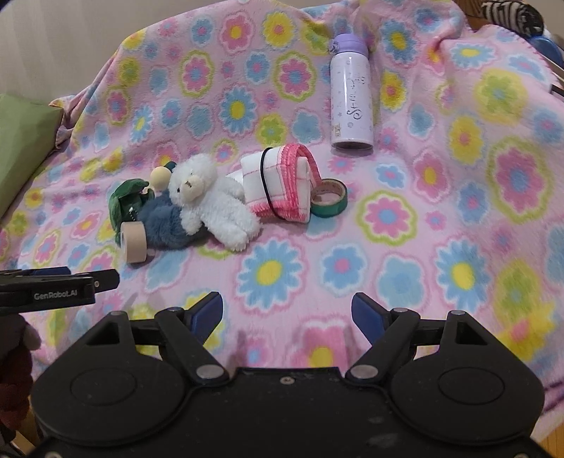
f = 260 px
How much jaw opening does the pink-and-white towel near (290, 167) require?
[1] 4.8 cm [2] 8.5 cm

[2]

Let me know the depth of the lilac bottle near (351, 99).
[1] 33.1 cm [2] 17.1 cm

[1]

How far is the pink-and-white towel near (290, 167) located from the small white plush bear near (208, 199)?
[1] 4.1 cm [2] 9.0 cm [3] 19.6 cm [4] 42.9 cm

[2]

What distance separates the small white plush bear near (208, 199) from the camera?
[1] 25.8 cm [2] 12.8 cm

[1]

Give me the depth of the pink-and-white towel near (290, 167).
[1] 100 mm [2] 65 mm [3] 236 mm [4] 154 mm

[3]

